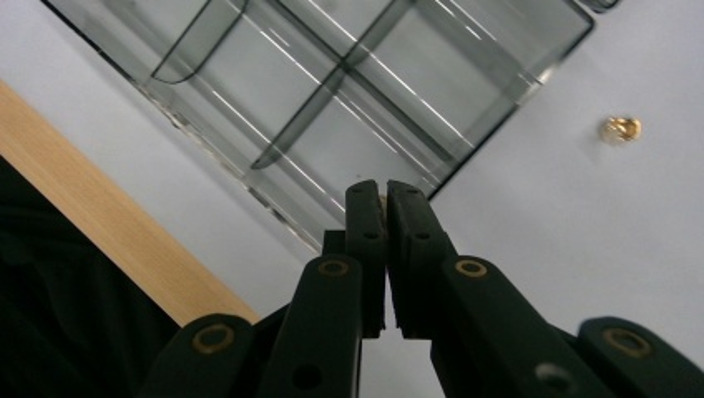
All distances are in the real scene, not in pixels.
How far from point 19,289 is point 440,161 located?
293 mm

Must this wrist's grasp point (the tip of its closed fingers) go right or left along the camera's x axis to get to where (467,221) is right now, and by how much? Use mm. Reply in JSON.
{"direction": "right", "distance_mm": 46}

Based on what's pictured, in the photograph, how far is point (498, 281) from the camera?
0.065 metres

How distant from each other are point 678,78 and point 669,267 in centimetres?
8.5

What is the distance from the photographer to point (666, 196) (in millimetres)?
162

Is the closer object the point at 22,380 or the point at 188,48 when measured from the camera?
the point at 188,48

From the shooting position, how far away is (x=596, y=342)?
5.4 cm

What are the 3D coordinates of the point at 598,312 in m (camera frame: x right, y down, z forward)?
(0.118, 0.055, 0.171)

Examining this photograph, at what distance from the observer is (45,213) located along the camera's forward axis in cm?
23.0

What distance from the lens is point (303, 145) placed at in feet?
0.571

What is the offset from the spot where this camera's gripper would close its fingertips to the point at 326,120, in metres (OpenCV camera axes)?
(-0.021, -0.044, 0.059)

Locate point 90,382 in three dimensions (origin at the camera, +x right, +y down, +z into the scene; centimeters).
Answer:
(-17.8, 12.5, 24.4)

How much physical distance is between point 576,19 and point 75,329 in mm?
343

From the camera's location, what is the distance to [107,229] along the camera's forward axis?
0.209 meters

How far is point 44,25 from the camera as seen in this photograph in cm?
17.9

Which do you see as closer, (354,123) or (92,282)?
(354,123)

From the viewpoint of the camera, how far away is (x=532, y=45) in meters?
0.160

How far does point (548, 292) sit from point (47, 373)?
320mm

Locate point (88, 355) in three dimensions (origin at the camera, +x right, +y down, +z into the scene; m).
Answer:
(-0.180, 0.108, 0.245)

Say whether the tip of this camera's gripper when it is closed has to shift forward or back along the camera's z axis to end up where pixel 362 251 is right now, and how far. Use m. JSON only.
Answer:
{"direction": "back", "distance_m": 0.037}

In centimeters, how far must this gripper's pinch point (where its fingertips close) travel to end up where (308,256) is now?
7.9

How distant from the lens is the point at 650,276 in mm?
167

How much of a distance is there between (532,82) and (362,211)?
0.123 metres

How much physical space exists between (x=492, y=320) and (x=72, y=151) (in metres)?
0.239

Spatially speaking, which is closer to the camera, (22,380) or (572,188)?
(572,188)
